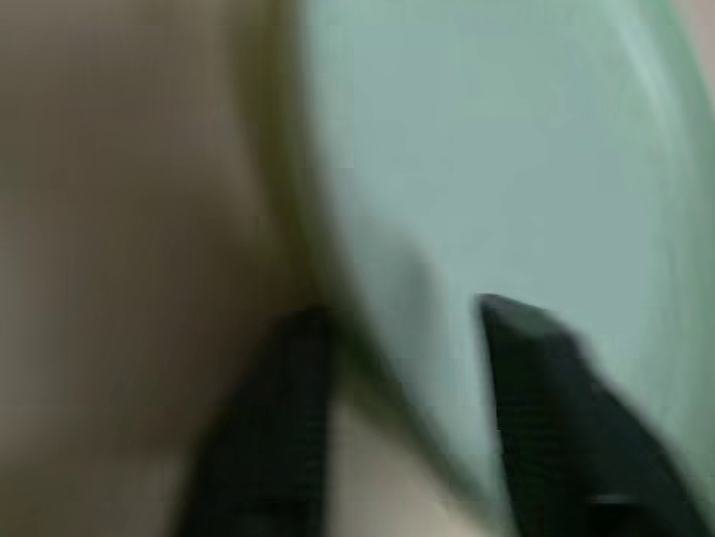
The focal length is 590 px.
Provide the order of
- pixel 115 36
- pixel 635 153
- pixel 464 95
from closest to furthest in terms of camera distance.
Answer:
pixel 115 36, pixel 464 95, pixel 635 153

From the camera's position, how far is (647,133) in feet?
0.666

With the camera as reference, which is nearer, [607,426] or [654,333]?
[607,426]

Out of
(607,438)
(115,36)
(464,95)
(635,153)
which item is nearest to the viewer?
(607,438)

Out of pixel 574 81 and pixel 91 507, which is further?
pixel 574 81

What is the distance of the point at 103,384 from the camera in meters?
0.081

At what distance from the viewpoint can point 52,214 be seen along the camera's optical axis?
0.082 meters

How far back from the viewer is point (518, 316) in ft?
0.293

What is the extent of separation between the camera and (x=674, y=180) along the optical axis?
0.203 metres

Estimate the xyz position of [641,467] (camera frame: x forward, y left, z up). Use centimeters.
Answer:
(6.5, -3.1, -2.2)

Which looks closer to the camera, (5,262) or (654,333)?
(5,262)

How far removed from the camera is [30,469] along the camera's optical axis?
7.4cm

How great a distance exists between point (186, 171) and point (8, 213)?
0.028m

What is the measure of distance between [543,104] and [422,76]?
2.07 inches

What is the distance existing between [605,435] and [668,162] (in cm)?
16.8

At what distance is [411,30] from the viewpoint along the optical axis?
13.0 cm

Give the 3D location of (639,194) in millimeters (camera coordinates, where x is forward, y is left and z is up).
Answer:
(193, -92, 24)

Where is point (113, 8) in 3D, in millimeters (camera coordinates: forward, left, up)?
(94, 39, 42)

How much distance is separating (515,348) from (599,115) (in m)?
0.134

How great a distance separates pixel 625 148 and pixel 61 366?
18.0 centimetres

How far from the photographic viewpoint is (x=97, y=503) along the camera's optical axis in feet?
0.257

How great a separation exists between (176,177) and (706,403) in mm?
173

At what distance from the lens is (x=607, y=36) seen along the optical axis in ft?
0.638
